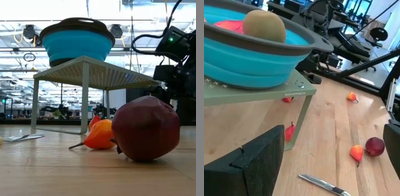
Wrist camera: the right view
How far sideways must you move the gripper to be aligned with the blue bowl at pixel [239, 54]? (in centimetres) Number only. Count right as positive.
-9.0
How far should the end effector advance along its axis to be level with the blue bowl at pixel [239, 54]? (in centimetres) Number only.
8.8
